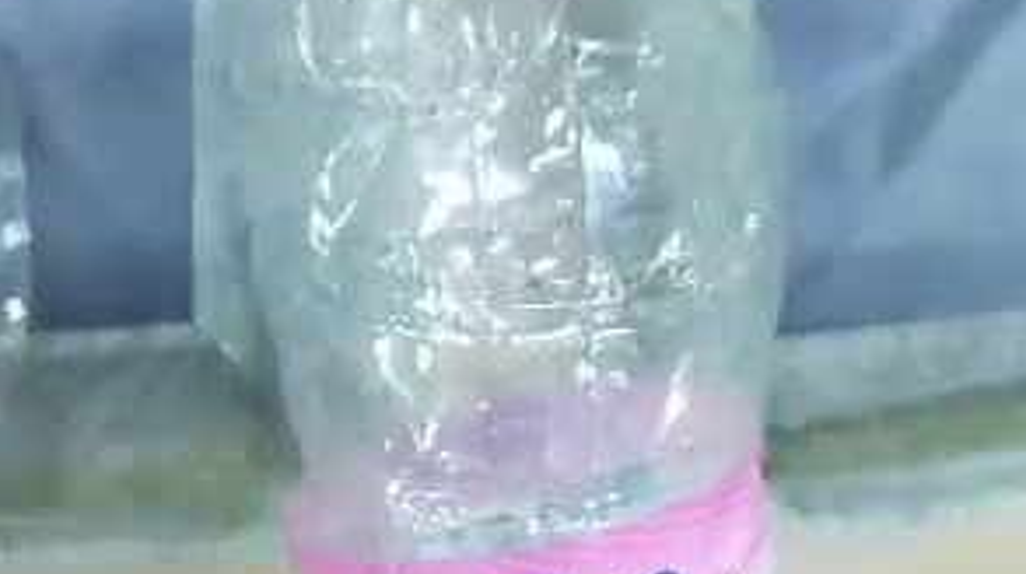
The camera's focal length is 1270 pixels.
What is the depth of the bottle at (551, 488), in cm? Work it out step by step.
True size ≈ 4.3 cm
Opposite edges: (289, 513), (756, 469)
Size in the image = √((756 - 289)² + (513 - 469)²) = 469 px
Depth = focal length × true size / size in the image = 1270 × 4.3 / 469 = 11.6 cm
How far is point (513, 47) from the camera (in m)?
0.11
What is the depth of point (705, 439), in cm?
11.1
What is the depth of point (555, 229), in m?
0.11
